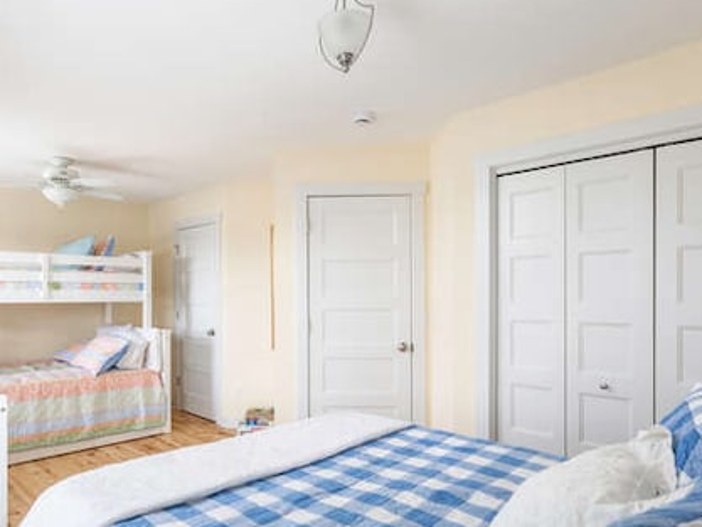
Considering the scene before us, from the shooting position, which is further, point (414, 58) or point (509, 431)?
point (509, 431)

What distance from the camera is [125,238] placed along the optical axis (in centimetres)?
544

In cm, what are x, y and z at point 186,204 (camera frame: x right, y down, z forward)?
(-166, -59, 515)

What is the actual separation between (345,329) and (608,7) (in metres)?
2.25

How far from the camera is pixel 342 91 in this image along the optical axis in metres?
2.77

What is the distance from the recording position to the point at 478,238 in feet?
10.2

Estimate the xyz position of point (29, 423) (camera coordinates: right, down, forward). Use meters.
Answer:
(-2.33, 1.16, 3.50)

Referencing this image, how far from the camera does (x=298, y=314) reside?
3599 millimetres

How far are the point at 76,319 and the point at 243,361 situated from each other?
191 cm

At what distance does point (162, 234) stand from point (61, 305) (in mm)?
1260

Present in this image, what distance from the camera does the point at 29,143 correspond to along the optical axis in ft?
10.8

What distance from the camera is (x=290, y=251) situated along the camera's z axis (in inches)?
145

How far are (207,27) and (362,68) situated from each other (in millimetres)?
764

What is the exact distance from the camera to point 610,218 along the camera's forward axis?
9.06 ft

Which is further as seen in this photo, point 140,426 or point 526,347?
point 140,426

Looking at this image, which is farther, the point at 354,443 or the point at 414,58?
the point at 414,58

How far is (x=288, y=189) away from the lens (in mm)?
3721

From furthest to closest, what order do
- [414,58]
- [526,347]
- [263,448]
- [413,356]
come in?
[413,356], [526,347], [414,58], [263,448]

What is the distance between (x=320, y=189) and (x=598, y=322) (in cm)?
185

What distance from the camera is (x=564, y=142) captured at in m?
2.81

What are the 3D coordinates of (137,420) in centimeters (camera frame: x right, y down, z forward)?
(-179, 131, 415)

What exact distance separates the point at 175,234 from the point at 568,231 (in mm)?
3788

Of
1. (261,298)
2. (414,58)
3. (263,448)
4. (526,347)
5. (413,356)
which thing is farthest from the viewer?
(261,298)
